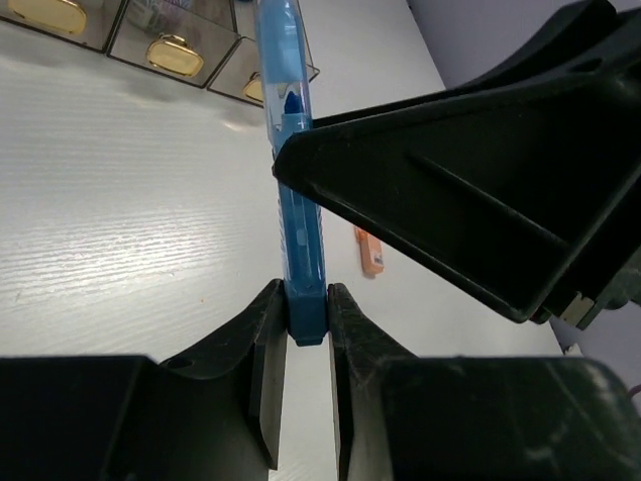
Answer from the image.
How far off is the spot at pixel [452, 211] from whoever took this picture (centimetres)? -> 10.4 centimetres.
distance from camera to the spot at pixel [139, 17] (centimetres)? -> 26.8 centimetres.
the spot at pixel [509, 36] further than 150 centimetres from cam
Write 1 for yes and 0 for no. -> 0
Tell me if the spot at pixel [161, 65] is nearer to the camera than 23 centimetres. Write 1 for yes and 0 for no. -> 0
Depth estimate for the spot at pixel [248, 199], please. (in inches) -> 13.1 inches.
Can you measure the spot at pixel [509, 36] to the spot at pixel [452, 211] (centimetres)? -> 74.1 centimetres.
